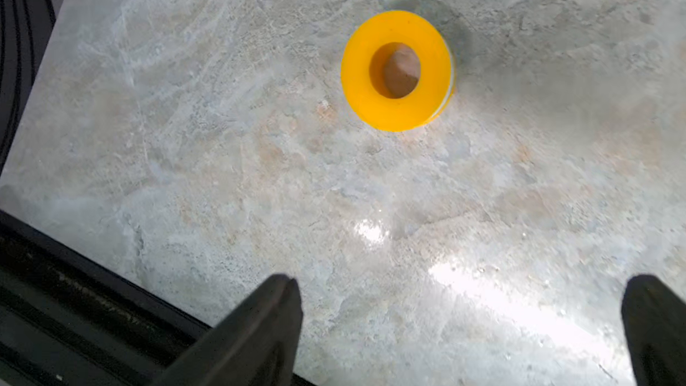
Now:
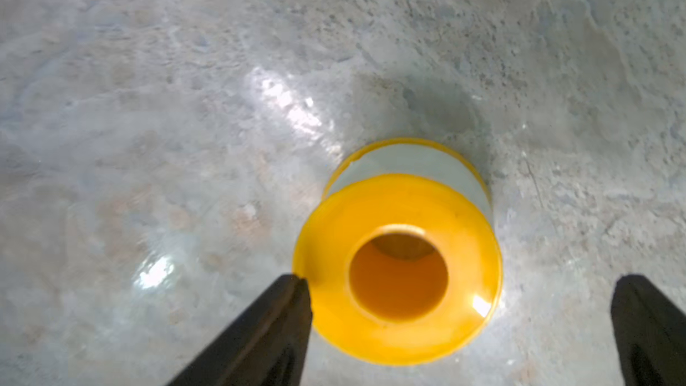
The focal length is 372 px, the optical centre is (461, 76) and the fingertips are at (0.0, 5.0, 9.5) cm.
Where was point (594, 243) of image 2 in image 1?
[517, 39]
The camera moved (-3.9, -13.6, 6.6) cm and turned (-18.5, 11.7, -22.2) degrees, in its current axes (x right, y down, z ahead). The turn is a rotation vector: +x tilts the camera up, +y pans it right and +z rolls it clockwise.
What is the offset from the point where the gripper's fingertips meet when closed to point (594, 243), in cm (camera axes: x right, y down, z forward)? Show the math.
In image 1: (517, 39)
Lens distortion: small
With the camera's turn undone = (517, 39) rotated by (18.5, -11.7, 22.2) degrees = (478, -75)
Disparity in y = -75 − 243 = -318 px
Pixels from centre = -75 − 76 = -151 px
Depth = (focal length × move down − pixels from centre × move ahead) / disparity = (372 × (-13.6) − (-151) × 6.6) / (-318) = (-5059.2 − (-996.6)) / (-318) = -4062.6 / (-318) = 12.8 cm
Right of the camera ≈ 4.6 cm
Down from the camera ≈ 5.4 cm
Offset = (right, down, depth) − fingertips = (4.6, 5.4, 12.8) − (0.0, 5.0, 9.5) = (4.6, 0.4, 3.3) cm
Between the fingers? no
